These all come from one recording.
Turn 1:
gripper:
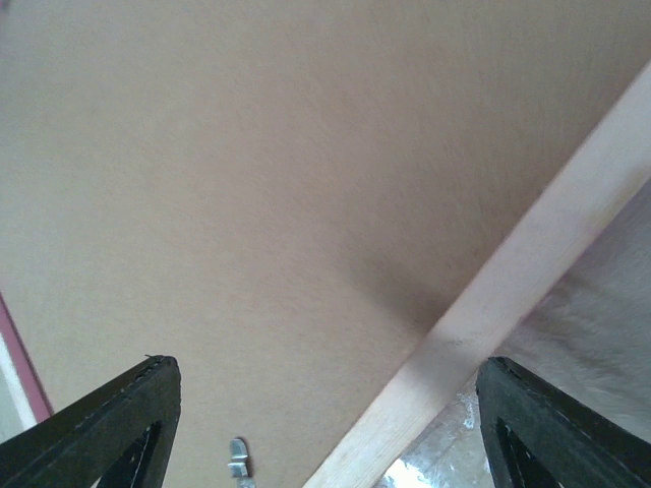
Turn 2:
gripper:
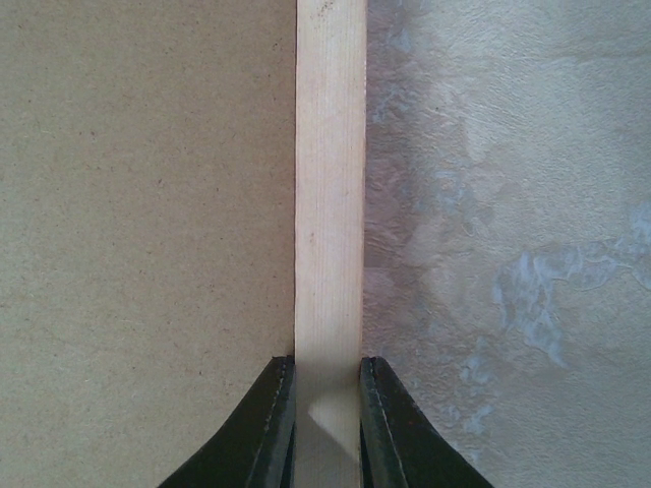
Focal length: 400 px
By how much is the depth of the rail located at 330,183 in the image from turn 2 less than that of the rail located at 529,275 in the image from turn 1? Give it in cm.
2.6
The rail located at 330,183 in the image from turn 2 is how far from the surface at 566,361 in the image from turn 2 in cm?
8.8
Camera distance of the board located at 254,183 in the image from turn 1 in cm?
17.5
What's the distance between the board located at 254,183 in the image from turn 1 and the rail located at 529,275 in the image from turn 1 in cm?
11.5
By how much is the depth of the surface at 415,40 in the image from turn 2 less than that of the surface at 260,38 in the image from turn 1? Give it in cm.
7.1
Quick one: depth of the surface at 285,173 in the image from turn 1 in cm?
16.7
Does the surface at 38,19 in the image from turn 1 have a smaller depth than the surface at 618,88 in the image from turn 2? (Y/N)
N
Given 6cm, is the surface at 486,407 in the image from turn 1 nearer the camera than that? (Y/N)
N
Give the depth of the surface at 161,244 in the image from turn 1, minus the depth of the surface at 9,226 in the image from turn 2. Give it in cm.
9.3
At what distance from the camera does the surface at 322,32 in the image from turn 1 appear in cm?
16.3
